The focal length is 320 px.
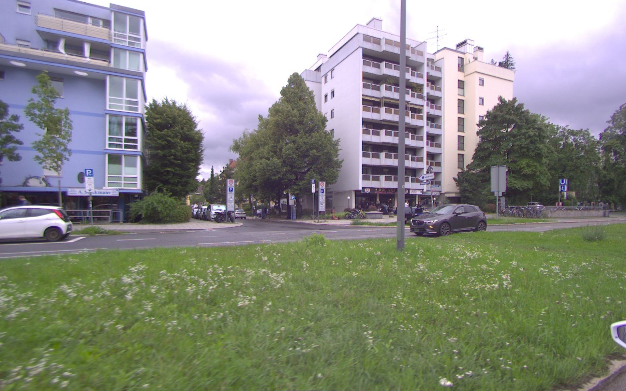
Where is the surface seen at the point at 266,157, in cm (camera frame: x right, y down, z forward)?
(-593, -466, 3878)

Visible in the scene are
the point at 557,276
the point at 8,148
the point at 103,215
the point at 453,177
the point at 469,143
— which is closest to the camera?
the point at 557,276

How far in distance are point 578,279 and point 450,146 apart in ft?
162

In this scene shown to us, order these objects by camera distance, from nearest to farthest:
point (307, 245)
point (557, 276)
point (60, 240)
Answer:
point (557, 276)
point (307, 245)
point (60, 240)

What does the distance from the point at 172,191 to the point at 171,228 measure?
10.2m

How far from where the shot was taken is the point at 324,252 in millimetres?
7458

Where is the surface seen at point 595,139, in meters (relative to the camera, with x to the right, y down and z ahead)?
(41.19, -8.26, 47.16)

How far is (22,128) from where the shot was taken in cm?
2230

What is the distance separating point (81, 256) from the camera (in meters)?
6.70

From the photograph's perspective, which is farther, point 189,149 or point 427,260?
point 189,149

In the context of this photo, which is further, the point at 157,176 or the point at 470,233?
the point at 157,176

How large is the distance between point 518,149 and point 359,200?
23.4 metres

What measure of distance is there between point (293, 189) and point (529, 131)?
3011 centimetres

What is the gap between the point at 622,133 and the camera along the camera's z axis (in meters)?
47.6

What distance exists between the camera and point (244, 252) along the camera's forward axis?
7.91m

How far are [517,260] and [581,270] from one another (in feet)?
3.33

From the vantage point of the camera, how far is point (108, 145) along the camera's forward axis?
76.4 ft

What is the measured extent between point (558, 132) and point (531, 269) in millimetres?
57822

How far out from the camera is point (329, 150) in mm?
36550

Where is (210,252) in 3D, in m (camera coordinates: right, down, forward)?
(-2.48, 1.23, 7.57)

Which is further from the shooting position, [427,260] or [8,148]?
[8,148]

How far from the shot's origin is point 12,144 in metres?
18.9

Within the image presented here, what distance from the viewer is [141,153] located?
2585 centimetres
